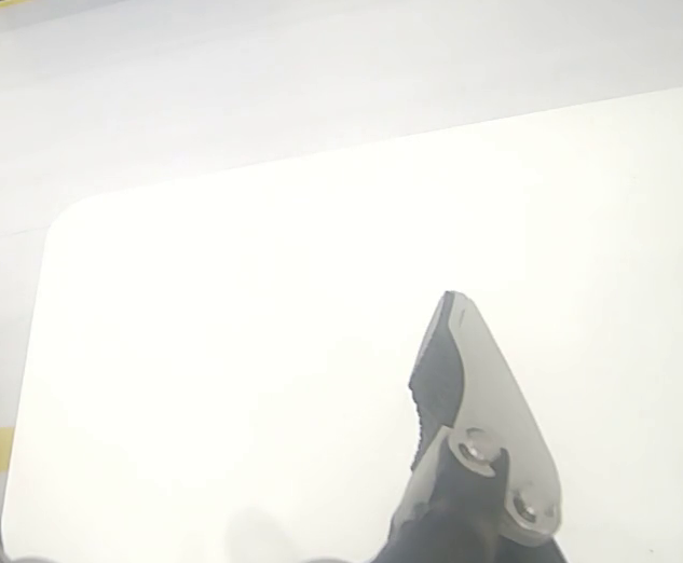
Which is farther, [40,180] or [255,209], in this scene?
[40,180]

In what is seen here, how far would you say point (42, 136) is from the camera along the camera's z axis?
5.378 feet

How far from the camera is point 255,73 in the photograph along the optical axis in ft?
6.009

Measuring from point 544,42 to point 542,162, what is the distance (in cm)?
163.9

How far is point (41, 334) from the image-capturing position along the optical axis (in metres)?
0.381

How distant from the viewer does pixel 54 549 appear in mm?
287

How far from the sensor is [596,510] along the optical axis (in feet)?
1.096

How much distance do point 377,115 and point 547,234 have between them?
51.95 inches

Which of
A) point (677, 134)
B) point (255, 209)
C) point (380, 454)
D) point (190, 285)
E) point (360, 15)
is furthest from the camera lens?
point (360, 15)

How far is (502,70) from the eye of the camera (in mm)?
1820

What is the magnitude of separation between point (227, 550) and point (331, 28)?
6.682 feet

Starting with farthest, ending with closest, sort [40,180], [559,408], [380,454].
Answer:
1. [40,180]
2. [559,408]
3. [380,454]

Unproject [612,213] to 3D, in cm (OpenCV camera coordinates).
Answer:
(20.9, -5.4, 47.4)

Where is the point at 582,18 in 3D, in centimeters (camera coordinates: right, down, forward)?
(81.1, -89.9, 199.0)

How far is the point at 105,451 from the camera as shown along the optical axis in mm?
328

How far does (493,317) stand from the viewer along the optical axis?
0.411 metres

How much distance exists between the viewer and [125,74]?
185.2 centimetres

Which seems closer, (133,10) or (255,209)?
(255,209)

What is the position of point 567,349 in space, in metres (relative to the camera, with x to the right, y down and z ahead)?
(0.146, 0.046, 0.397)

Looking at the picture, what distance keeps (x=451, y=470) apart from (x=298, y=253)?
35.7 cm

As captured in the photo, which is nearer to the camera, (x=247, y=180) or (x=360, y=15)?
(x=247, y=180)

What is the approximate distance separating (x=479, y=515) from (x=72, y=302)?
1.313ft

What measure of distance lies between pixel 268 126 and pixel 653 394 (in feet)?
4.800
